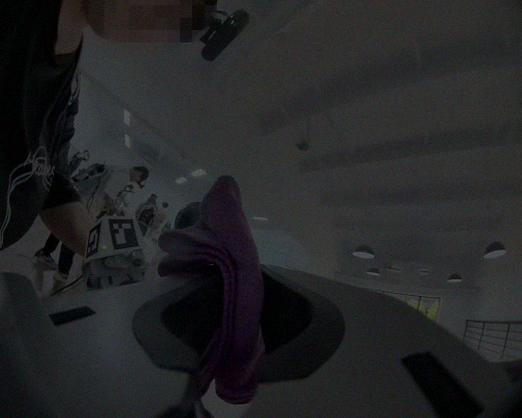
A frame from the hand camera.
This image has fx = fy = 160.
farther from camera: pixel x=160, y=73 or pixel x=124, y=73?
Pixel x=160, y=73

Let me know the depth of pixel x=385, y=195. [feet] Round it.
Approximately 12 ft

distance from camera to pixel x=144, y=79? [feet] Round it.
Approximately 5 ft

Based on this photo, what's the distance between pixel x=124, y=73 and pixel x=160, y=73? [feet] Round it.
Approximately 2 ft

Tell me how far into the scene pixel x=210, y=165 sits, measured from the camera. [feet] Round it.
Approximately 9 ft

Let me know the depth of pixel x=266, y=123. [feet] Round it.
Approximately 10 ft

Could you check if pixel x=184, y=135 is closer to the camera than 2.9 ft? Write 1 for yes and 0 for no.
0

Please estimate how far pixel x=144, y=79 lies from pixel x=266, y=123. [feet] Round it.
Approximately 8 ft

